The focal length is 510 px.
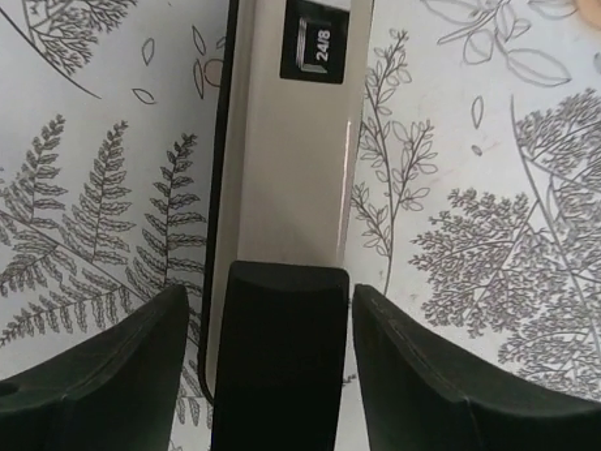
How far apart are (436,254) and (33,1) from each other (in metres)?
0.137

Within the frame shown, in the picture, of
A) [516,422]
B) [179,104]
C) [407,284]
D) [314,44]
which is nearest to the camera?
[516,422]

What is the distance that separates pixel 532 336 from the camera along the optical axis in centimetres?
17.6

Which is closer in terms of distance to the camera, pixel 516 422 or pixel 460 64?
pixel 516 422

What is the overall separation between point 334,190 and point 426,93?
0.058m

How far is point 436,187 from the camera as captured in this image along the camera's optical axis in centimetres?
15.8

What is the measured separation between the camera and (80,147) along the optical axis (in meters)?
0.145

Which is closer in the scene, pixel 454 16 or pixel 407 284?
pixel 454 16

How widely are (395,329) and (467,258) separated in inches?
2.72

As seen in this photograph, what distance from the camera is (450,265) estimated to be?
0.544ft

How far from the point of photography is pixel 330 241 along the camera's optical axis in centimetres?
11.2

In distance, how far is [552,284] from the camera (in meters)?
0.171

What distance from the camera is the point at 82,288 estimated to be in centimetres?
15.7

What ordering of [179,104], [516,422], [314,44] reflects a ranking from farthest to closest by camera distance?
[179,104], [314,44], [516,422]

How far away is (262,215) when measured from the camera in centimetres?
10.9

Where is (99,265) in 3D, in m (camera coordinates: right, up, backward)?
(-0.062, -0.012, -0.155)

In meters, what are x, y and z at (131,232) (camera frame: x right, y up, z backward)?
(-0.052, -0.002, -0.153)

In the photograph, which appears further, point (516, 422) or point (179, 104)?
point (179, 104)

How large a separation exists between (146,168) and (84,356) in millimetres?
73

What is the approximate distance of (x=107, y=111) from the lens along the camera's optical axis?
14.3 centimetres

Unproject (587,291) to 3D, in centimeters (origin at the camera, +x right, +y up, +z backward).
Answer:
(9.5, -2.2, -17.3)

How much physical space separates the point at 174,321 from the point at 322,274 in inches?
1.50

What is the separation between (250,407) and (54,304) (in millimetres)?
83
